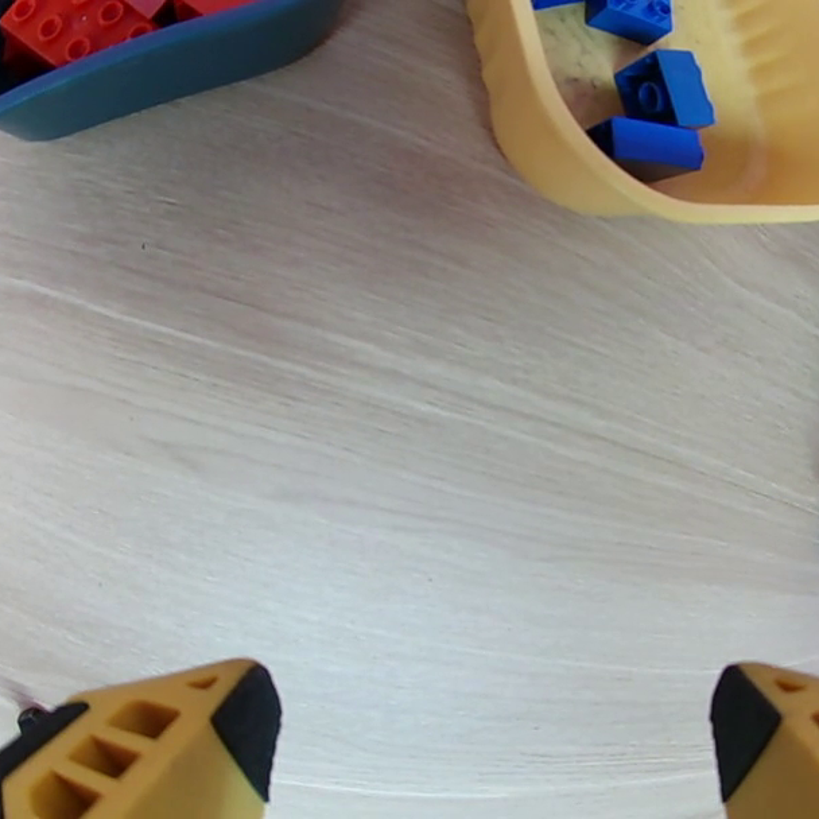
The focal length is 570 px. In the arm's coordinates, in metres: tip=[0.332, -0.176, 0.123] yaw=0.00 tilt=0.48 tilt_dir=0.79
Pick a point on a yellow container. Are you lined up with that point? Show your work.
Yellow container: pixel (787, 146)
Where the gripper would land: (382, 514)
Offset right in the image ≈ 0.175 m
Offset up in the image ≈ 0.157 m
Image right, in the arm's axes = (cos(yaw), sin(yaw)) = (cos(0.00), sin(0.00)) = (1.000, 0.000)
Image up, in the arm's axes = (-sin(yaw), cos(yaw)) = (0.000, 1.000)
Move = offset right × image right + offset up × image up = 0.175 × (1.000, 0.000) + 0.157 × (0.000, 1.000) = (0.175, 0.157) m
Goal = tip + move = (0.332, -0.176) + (0.175, 0.157) = (0.507, -0.019) m
Distance to move = √(0.175² + 0.157²) = 0.235 m
Lined up (within 0.02 m)? 0.235 ≥ 0.02, so no
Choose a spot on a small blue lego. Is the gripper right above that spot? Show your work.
Small blue lego: pixel (645, 20)
Where the gripper would land: (382, 514)
Offset right in the image ≈ 0.096 m
Offset up in the image ≈ 0.196 m
Image right, in the arm's axes = (cos(yaw), sin(yaw)) = (cos(0.00), sin(0.00)) = (1.000, 0.000)
Image up, in the arm's axes = (-sin(yaw), cos(yaw)) = (0.000, 1.000)
Move = offset right × image right + offset up × image up = 0.096 × (1.000, 0.000) + 0.196 × (0.000, 1.000) = (0.096, 0.196) m
Goal = tip + move = (0.332, -0.176) + (0.096, 0.196) = (0.428, 0.020) m
Distance to move = √(0.096² + 0.196²) = 0.218 m
Lined up (within 0.02 m)? 0.218 ≥ 0.02, so no
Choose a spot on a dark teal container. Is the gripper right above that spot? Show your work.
Dark teal container: pixel (195, 55)
Where the gripper would land: (382, 514)
Offset right in the image ≈ -0.063 m
Offset up in the image ≈ 0.140 m
Image right, in the arm's axes = (cos(yaw), sin(yaw)) = (cos(0.00), sin(0.00)) = (1.000, 0.000)
Image up, in the arm's axes = (-sin(yaw), cos(yaw)) = (0.000, 1.000)
Move = offset right × image right + offset up × image up = -0.063 × (1.000, 0.000) + 0.140 × (0.000, 1.000) = (-0.063, 0.140) m
Goal = tip + move = (0.332, -0.176) + (-0.063, 0.140) = (0.269, -0.036) m
Distance to move = √((-0.063)² + 0.140²) = 0.154 m
Lined up (within 0.02 m)? 0.154 ≥ 0.02, so no
